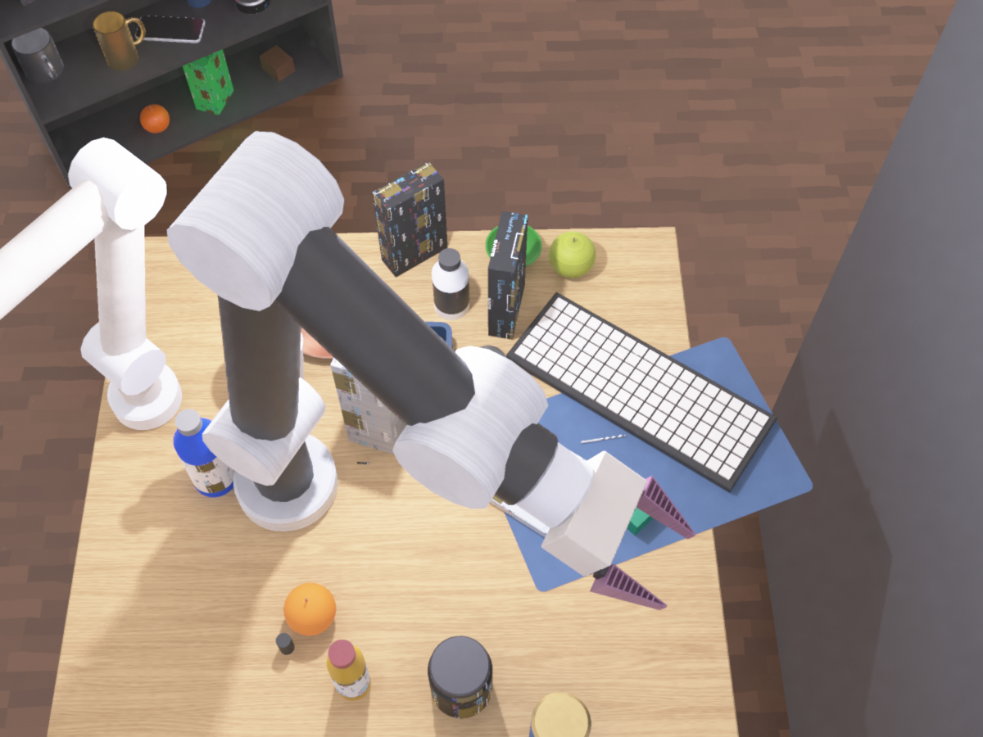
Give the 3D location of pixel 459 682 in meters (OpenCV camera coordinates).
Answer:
(-0.036, 0.354, 1.312)

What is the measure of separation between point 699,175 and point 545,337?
4.567 ft

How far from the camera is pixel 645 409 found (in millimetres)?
1580

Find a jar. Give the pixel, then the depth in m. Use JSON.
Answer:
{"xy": [460, 676], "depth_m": 1.315}

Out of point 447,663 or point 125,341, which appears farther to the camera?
point 125,341

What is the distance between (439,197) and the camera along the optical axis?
5.315 ft

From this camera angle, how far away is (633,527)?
1.492 m

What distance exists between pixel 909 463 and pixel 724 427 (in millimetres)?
256

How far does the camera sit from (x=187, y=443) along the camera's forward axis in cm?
142.0

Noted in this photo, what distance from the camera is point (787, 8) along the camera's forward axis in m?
3.168

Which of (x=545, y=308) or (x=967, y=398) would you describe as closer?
(x=967, y=398)

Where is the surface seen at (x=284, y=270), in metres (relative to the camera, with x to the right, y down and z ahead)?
(-0.167, -0.079, 0.941)

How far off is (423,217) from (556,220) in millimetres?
1218

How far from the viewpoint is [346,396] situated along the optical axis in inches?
57.39

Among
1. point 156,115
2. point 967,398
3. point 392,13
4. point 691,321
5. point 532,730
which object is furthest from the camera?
point 392,13

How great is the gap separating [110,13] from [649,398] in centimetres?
173.0

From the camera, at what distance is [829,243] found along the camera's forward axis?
2.781m

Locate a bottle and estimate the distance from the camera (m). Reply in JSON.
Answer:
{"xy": [348, 670], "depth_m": 1.313}

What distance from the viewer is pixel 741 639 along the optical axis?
230.6 centimetres
